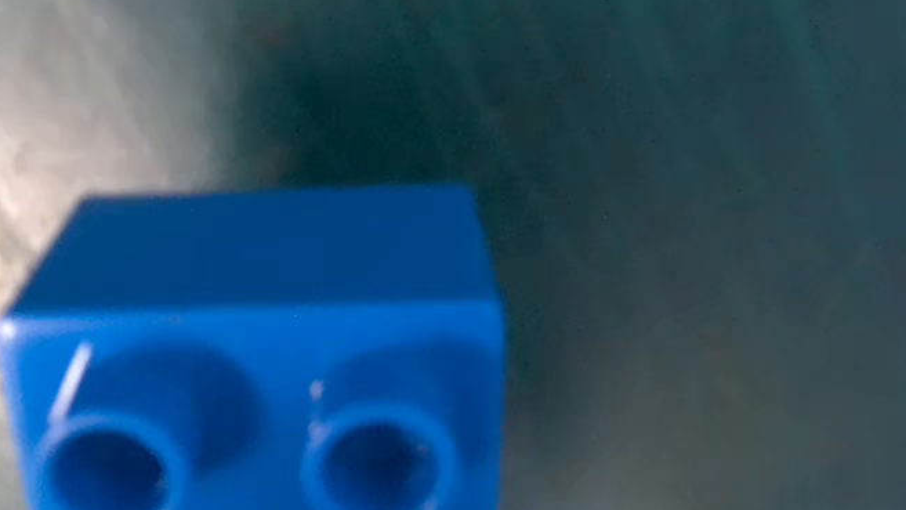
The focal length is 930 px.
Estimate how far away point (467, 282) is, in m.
0.07
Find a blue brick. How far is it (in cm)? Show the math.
Location: (252, 353)
Opposite edges: (23, 472), (498, 457)
Size in the image = √((498 - 23)² + (472 - 457)²) = 475 px
Physical size ≈ 3.4 cm
Distance from the camera = focal length · physical size / size in the image = 930 · 3.4 / 475 = 6.7 cm
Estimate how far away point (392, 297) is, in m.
0.07
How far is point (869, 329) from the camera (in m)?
0.10
